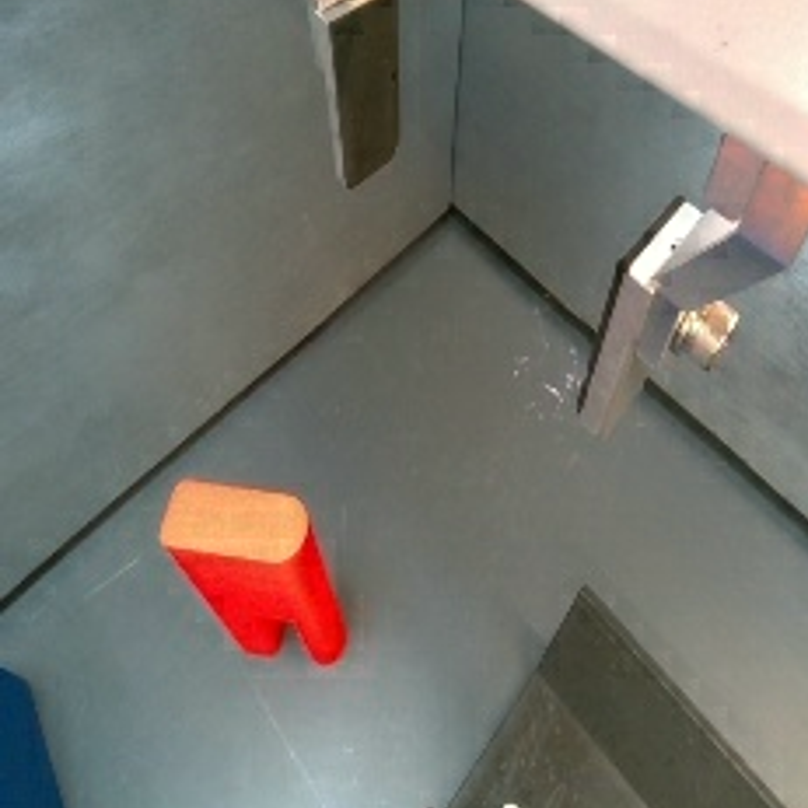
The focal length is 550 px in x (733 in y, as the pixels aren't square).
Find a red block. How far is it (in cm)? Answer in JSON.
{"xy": [253, 554], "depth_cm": 18.9}
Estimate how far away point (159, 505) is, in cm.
30.8
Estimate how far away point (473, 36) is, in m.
0.390
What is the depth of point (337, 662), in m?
0.270
